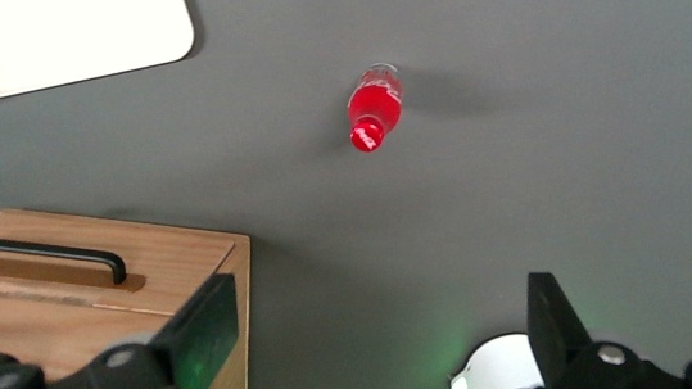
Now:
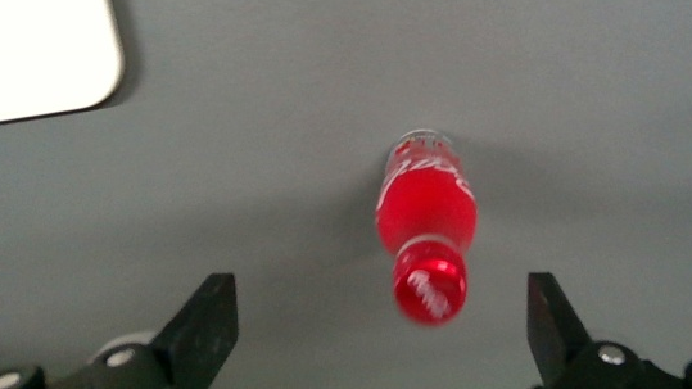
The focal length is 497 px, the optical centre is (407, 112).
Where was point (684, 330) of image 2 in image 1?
[546, 179]
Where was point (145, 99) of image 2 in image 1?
[209, 53]
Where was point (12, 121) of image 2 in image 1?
[130, 70]
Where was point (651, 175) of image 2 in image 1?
[521, 85]
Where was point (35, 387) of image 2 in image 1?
on the gripper
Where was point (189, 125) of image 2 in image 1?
[237, 67]
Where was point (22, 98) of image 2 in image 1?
[135, 55]
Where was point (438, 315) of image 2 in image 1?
[369, 146]
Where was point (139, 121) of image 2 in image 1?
[206, 66]
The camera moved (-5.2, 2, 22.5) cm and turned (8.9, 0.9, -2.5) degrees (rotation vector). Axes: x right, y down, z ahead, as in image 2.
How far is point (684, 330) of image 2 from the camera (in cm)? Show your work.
Match in image 1: (546, 179)
Lens distortion: small
With the camera's turn undone = (546, 179) rotated by (-8.9, -0.9, 2.5) degrees = (537, 266)
Disparity in x = 537 - 684 = -147 px
Pixels from centre = 537 - 407 = 130 px
Depth = (focal length * move right - pixels from centre * move ahead) / disparity = (497 * (-5.2) - 130 * 22.5) / (-147) = (-2584.4 - 2925) / (-147) = -5509.4 / (-147) = 37.5 cm
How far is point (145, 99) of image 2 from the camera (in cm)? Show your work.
Match in image 1: (209, 53)
Lens distortion: small
With the camera's turn undone = (209, 53) rotated by (-8.9, -0.9, 2.5) degrees = (203, 122)
Disparity in x = 203 - 145 = 58 px
Pixels from centre = 203 - 407 = -204 px
Depth = (focal length * move right - pixels from centre * move ahead) / disparity = (497 * (-5.2) - (-204) * 22.5) / 58 = (-2584.4 - (-4590)) / 58 = 2005.6 / 58 = 34.6 cm
